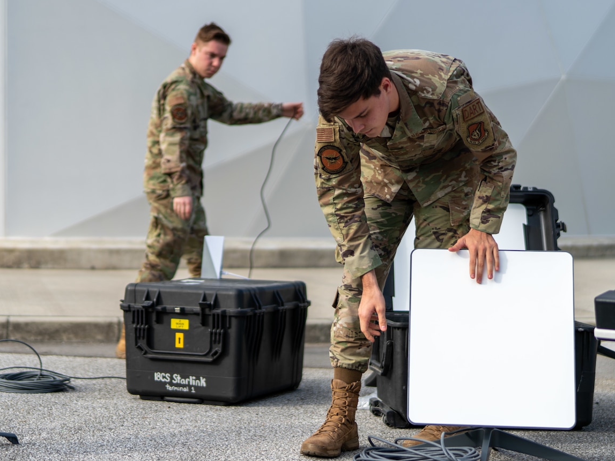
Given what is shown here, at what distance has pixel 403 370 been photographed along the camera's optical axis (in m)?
4.03

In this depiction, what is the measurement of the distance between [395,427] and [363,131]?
1731mm

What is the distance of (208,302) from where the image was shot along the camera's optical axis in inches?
187

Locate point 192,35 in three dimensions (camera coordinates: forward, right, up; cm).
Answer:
(1025, -132, 225)

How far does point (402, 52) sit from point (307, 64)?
678 centimetres

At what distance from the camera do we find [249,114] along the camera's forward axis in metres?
6.40

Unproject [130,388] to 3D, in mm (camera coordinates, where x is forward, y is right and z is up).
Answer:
(4870, -971, -868)

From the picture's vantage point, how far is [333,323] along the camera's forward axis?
393 centimetres

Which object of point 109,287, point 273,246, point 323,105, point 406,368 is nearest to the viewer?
point 323,105

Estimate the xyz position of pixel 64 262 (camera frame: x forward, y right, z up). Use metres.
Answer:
(9.92, -2.73, -0.36)

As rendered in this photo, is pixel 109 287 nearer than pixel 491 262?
No

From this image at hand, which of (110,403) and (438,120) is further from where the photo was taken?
(110,403)

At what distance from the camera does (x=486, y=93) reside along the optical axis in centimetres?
1126

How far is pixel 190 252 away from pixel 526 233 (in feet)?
7.43

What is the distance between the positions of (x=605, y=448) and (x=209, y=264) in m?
2.52

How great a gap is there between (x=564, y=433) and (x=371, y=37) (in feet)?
23.6

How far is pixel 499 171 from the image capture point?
12.3ft

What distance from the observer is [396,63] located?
146 inches

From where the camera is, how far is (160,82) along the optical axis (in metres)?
10.3

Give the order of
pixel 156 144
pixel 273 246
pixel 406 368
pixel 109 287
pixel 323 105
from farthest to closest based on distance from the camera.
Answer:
pixel 273 246 → pixel 109 287 → pixel 156 144 → pixel 406 368 → pixel 323 105

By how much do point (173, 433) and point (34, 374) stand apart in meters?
1.35

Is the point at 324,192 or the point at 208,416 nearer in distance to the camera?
the point at 324,192

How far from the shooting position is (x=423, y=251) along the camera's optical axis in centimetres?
352
